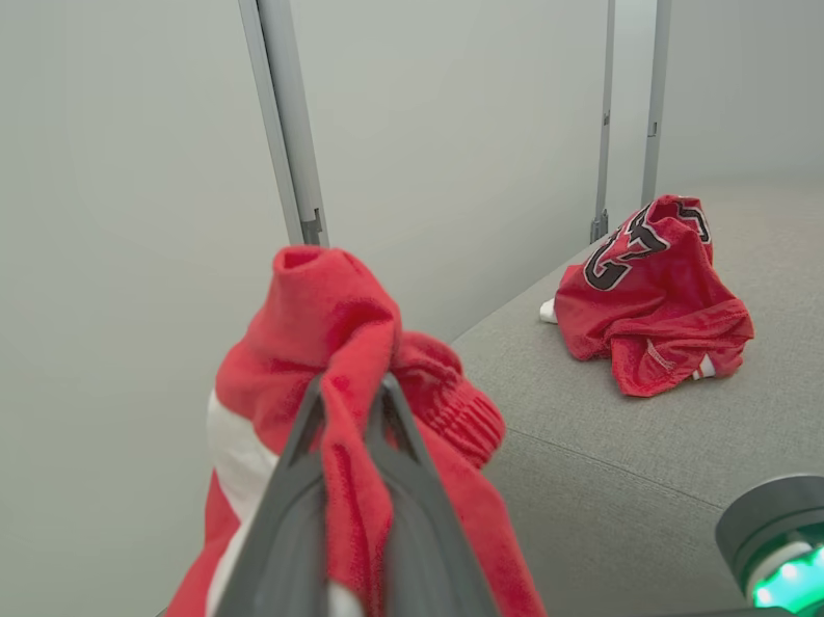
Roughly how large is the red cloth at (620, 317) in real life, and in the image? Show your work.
Physical size ≈ 14.7 cm
Opposite edges: (565, 342), (717, 275)
Size in pixels = √((717 - 565)² + (342 - 275)²) = 166 px
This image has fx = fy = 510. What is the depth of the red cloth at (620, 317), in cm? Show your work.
Distance = focal length × physical size / size in pixels = 510 × 14.7 / 166 = 45.2 cm
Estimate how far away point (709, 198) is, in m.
0.923
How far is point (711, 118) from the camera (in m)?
1.152
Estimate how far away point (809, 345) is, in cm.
46.8
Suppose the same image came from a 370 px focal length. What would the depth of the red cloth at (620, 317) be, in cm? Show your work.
Distance = focal length × physical size / size in pixels = 370 × 14.7 / 166 = 32.8 cm
